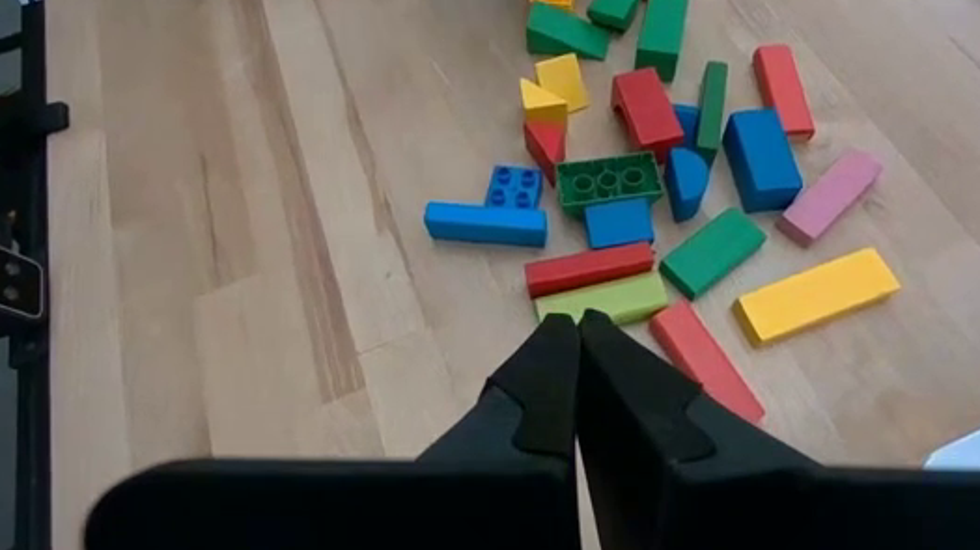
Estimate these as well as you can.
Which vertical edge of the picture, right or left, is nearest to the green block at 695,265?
right

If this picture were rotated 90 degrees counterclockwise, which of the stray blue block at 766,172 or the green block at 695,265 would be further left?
the stray blue block

